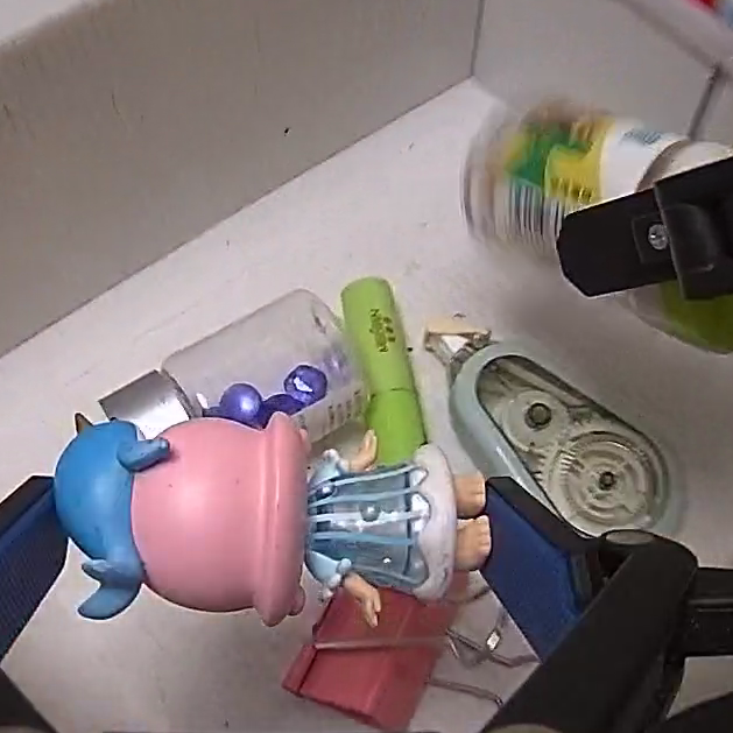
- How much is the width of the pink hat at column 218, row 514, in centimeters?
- 2.6 cm, roughly.
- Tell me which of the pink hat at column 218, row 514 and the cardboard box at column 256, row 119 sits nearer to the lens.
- The pink hat is nearer the lens.
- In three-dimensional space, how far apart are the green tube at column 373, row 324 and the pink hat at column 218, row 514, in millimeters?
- Roughly 146 mm.
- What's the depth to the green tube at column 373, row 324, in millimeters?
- Maybe 264 mm.
